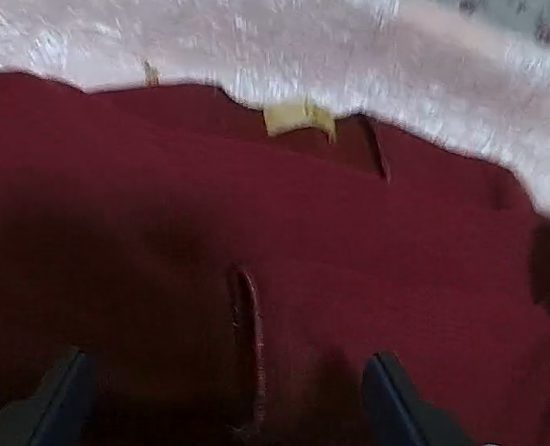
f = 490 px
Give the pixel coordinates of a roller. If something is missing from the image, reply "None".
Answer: None
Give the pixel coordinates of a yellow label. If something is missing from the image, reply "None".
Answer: (297, 116)
